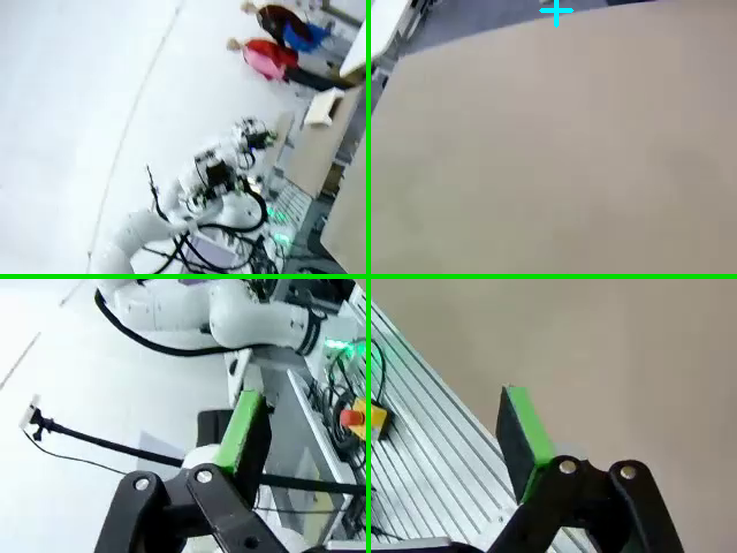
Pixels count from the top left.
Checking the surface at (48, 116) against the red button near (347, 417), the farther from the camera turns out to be the surface at (48, 116).
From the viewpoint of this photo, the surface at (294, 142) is 12.8 feet away.
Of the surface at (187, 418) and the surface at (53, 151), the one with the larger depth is the surface at (53, 151).
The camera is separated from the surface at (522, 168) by 1.8 feet.
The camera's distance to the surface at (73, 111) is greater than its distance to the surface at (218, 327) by 9.6 feet.
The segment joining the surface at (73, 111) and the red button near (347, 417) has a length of 17.2 feet.
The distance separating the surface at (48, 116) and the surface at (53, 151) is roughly 1.5 feet.
